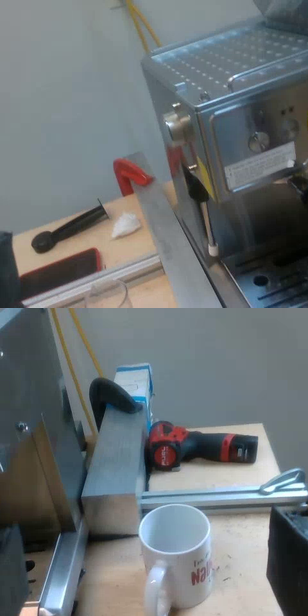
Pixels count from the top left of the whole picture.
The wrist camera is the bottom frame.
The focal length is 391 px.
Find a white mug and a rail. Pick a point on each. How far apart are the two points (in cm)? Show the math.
White mug: pixel (175, 561), depth ~ 41.4 cm
Rail: pixel (223, 495), depth ~ 57.8 cm
Gap in the image plane ~ 10.4 cm
Depth gap = 57.8 - 41.4 = 16.4 cm
Total distance = sqrt(gap in the image plane**2 + depth gap**2) = sqrt(10.4**2 + 16.4**2) = 19.4 cm
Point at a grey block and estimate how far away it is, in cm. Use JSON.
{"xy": [117, 462], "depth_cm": 60.1}
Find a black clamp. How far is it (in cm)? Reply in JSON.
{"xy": [111, 394], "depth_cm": 77.4}
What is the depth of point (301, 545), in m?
0.093
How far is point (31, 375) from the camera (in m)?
0.414
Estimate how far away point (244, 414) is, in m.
1.400
